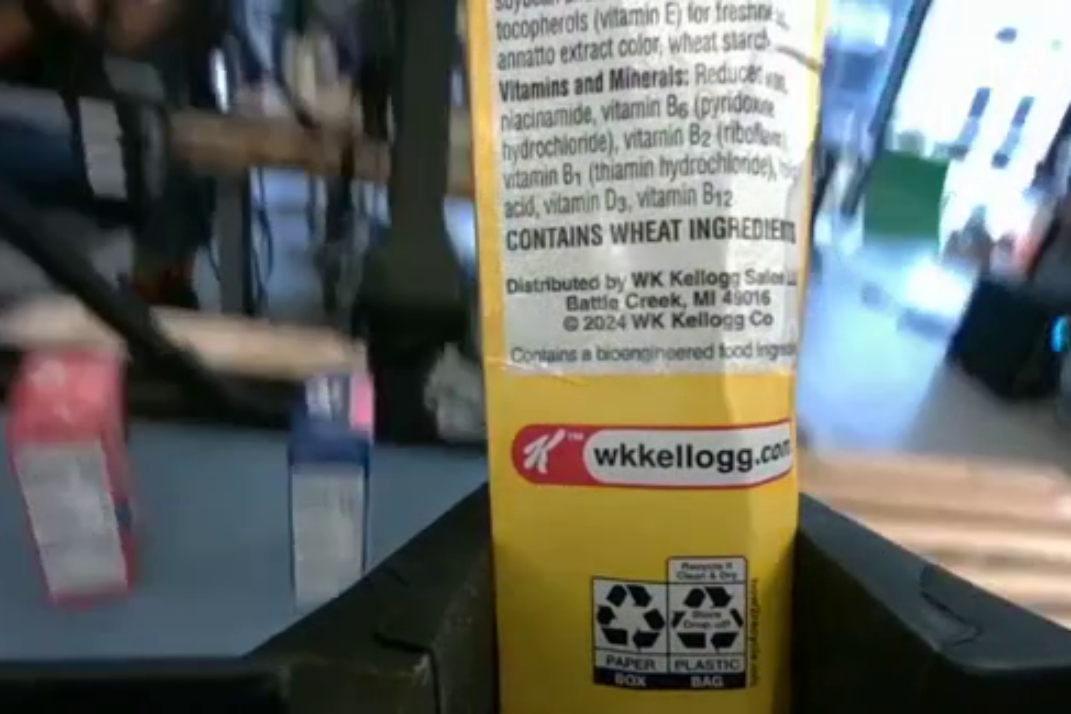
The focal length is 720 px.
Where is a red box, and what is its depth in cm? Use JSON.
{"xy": [69, 387], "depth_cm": 36.2}
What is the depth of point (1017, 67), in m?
3.988
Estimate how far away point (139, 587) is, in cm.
40.8
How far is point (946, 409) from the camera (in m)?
3.055
